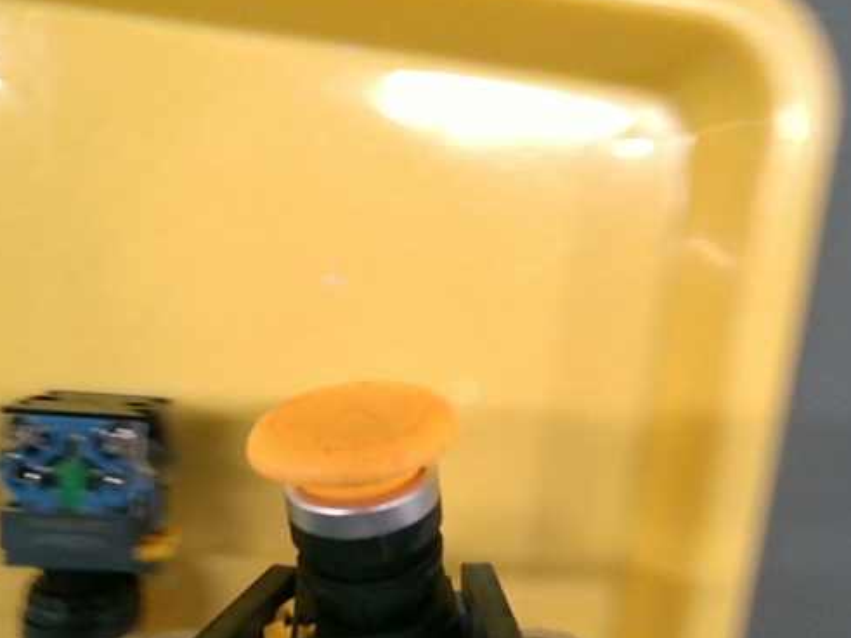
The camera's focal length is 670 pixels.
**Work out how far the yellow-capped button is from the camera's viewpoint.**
0.122m

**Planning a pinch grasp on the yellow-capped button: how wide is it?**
0.040m

